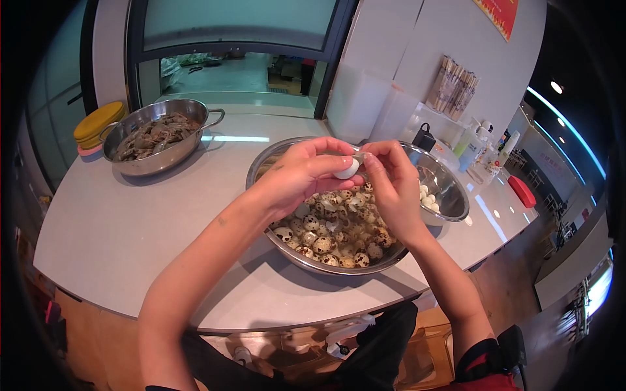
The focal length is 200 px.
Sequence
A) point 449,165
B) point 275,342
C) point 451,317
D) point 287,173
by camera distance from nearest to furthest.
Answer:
point 287,173
point 451,317
point 449,165
point 275,342

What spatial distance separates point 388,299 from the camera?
11.66 inches

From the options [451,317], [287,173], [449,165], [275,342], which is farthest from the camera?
[275,342]

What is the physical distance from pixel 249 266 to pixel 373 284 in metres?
0.208

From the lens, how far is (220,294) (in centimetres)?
23.7

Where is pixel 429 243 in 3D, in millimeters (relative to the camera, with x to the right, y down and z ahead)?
(139, 61, 215)

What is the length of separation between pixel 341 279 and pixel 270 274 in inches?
4.59

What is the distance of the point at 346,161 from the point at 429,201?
395mm

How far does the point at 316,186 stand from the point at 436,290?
0.774 feet

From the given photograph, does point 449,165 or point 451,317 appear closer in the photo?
point 451,317

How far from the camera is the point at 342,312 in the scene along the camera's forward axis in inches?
10.48

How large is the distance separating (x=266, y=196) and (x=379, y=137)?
1.662ft

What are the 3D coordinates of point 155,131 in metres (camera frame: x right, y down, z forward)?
(-0.389, -0.152, 0.347)

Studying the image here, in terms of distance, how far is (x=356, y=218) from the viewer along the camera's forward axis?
1.124ft

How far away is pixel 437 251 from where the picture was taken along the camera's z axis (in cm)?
21.3

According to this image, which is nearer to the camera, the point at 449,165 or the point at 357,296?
the point at 357,296

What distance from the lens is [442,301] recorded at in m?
0.230

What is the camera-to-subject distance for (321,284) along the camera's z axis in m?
0.293

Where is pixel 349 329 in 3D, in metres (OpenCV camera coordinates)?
(0.099, 0.416, 0.507)

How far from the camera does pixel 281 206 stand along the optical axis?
19.9 cm

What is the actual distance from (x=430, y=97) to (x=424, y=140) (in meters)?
0.275

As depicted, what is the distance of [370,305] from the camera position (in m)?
0.282

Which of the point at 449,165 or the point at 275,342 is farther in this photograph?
the point at 275,342
